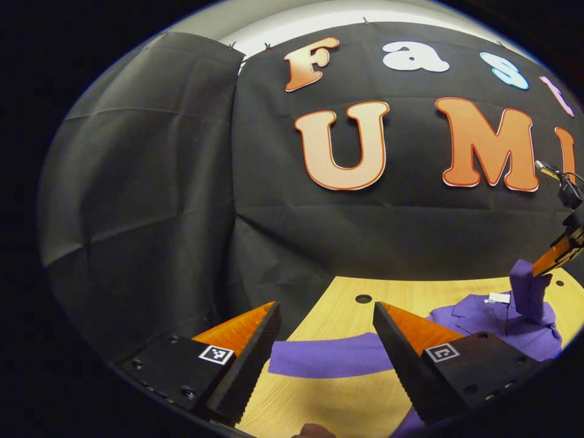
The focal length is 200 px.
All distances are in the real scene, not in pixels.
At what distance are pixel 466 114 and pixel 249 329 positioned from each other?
74.6cm

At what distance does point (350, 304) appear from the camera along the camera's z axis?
538 mm

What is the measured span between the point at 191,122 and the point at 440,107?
0.885 metres

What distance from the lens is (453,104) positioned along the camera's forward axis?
0.340m

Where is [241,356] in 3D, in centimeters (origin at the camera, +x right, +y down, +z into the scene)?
(-2.9, 7.7, 7.2)

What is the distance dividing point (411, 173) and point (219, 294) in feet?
3.053

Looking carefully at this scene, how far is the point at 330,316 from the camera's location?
0.490 m

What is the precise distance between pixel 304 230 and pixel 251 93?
0.786 m

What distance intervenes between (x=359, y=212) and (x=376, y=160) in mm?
215

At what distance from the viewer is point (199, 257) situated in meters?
0.705

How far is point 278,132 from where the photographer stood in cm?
74.2

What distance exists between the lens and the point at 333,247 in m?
0.749

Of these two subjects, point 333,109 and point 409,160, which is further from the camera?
point 333,109

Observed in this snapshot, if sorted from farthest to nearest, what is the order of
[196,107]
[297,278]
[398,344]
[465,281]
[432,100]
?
[297,278] → [196,107] → [465,281] → [432,100] → [398,344]

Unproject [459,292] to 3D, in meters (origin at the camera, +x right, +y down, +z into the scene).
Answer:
(0.551, 0.288, 0.427)

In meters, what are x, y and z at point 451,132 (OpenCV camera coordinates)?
(0.465, -0.312, 0.384)

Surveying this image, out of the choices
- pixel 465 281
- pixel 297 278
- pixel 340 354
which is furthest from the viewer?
pixel 297 278

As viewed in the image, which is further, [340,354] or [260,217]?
[260,217]

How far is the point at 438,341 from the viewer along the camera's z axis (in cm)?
6.2

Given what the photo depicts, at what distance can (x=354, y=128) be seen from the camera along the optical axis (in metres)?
0.572

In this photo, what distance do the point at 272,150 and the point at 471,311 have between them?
3.193 feet

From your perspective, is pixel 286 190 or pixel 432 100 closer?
pixel 432 100

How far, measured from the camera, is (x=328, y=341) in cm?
38.0
